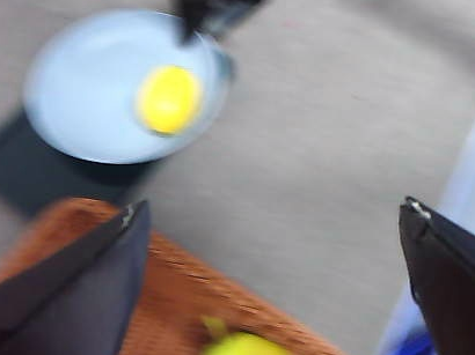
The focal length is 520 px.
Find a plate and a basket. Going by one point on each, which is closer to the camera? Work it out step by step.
Plate: pixel (95, 98), depth: about 59.2 cm
Basket: pixel (188, 319), depth: about 46.0 cm
Comparison: 46.0 < 59.2
Closer: basket
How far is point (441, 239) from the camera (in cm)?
10.6
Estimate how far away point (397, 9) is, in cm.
66.9
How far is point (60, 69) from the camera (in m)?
0.602
